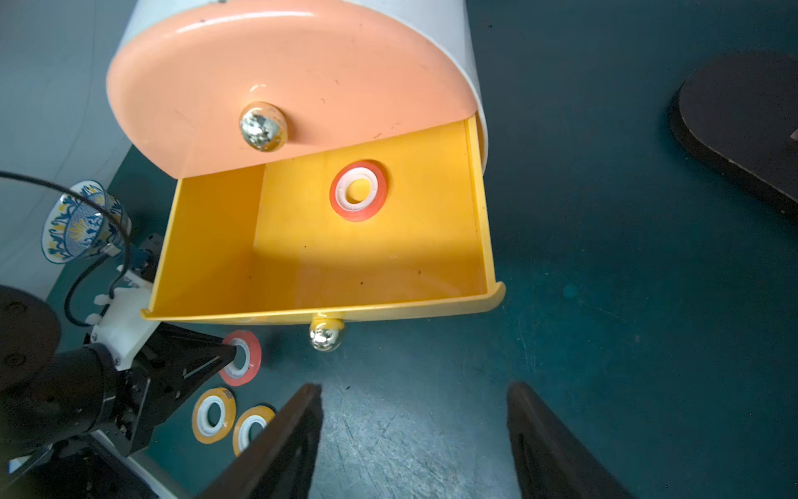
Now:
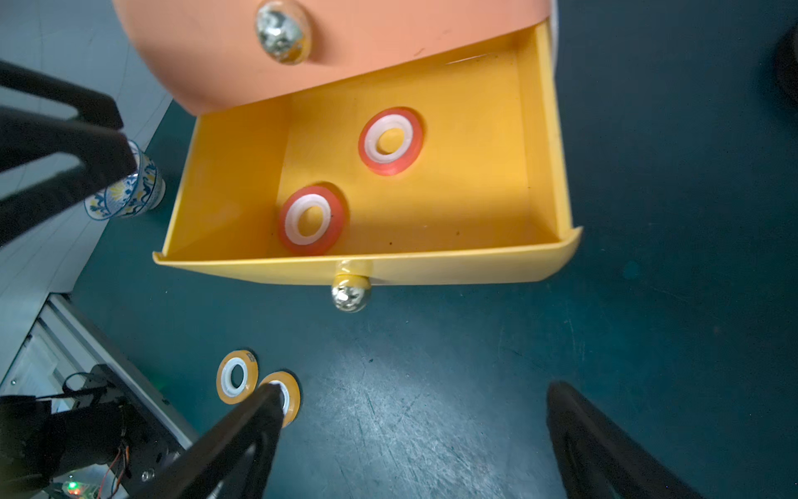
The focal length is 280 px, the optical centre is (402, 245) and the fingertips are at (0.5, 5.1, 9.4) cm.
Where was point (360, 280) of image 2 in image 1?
[335, 323]
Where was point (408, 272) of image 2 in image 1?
[377, 314]
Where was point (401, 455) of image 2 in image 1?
[379, 476]
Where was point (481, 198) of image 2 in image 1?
[439, 240]
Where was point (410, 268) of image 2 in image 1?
[377, 312]
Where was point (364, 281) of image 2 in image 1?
[339, 323]
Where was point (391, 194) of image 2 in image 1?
[360, 239]
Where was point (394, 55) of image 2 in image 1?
[357, 137]
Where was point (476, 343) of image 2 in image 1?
[443, 363]
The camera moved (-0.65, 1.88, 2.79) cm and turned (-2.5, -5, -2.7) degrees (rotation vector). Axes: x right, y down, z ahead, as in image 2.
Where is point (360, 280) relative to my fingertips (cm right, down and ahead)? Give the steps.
Match in image 1: (335, 323)
Lens distortion: small, but non-square pixels can throw off triangulation
Estimated depth ≈ 16.0 cm
Right of the camera = (x - centre x) · depth / focal length = (360 - 402) · 16.0 / 280 = -2.4 cm
Down from the camera = (y - centre y) · depth / focal length = (280 - 245) · 16.0 / 280 = 2.0 cm
Offset = (right, down, depth) - fingertips = (-2.4, 2.0, 16.0) - (0.5, 5.1, 9.4) = (-2.9, -3.1, 6.6) cm
Between the fingers? no
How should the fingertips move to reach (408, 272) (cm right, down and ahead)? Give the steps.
Match in image 1: (377, 314)
Lens distortion: small, but non-square pixels can throw off triangulation
Estimated depth ≈ 15.8 cm
Right of the camera = (x - centre x) · depth / focal length = (408 - 402) · 15.8 / 280 = 0.3 cm
Down from the camera = (y - centre y) · depth / focal length = (272 - 245) · 15.8 / 280 = 1.5 cm
Offset = (right, down, depth) - fingertips = (0.3, 1.5, 15.8) - (0.5, 5.1, 9.4) = (-0.2, -3.6, 6.4) cm
Between the fingers? no
